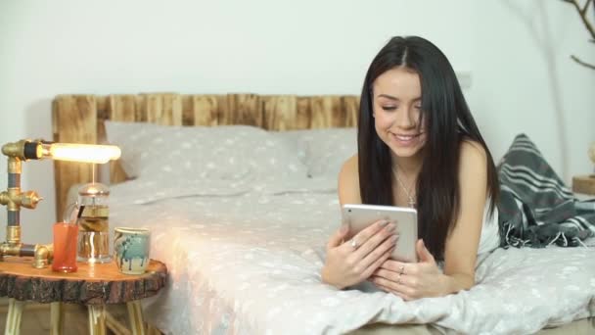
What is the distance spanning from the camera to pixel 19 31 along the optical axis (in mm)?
3264

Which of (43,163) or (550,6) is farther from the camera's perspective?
(550,6)

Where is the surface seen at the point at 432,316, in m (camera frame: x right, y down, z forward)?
(0.25, 0.27, 1.56)

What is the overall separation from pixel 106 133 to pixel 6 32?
534mm

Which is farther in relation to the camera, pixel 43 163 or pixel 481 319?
pixel 43 163

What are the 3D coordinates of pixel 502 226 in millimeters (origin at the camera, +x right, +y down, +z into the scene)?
(556, 161, 2305)

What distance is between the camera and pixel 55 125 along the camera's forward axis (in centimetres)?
331

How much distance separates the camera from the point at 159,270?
216 cm

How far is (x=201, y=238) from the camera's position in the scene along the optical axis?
224cm

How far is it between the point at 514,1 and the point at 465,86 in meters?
0.50

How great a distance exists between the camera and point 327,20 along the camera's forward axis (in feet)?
12.7

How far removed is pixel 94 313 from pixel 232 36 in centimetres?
182

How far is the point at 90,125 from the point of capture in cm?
337

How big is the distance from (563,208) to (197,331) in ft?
3.86

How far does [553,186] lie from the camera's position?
2676 mm

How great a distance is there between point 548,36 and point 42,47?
2.45 meters

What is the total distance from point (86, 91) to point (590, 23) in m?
2.47

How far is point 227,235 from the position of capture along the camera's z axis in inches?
90.1

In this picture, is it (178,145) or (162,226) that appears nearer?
(162,226)

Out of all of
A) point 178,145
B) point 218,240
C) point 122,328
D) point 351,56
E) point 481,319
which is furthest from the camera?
point 351,56

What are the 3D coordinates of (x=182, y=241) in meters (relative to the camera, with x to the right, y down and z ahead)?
(-0.31, 0.20, 2.26)

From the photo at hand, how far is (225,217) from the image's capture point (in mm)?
2605

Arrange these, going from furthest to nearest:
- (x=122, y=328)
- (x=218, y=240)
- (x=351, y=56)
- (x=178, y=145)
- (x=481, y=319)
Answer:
(x=351, y=56) → (x=178, y=145) → (x=122, y=328) → (x=218, y=240) → (x=481, y=319)
